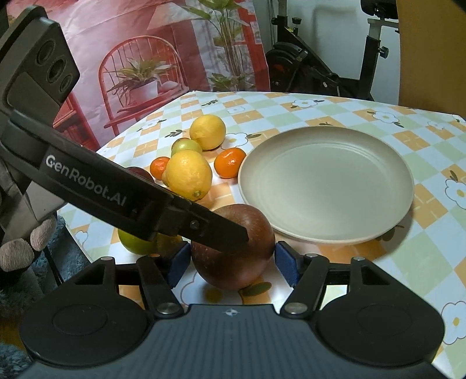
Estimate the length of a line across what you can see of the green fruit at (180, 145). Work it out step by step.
Physical size ≈ 4.0 cm
Edges: (171, 147), (199, 144)
Size in the image = √((199 − 171)² + (147 − 144)²) = 28 px
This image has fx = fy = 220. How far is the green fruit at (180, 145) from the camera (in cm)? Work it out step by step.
Distance from the camera = focal length × physical size ÷ size in the image = 220 × 4.0 ÷ 28 = 31.4 cm
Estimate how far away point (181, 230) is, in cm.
8.7
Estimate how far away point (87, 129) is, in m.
0.822
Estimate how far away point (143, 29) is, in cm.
71.6
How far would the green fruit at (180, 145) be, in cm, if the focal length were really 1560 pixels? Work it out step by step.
Distance from the camera = focal length × physical size ÷ size in the image = 1560 × 4.0 ÷ 28 = 222.9 cm
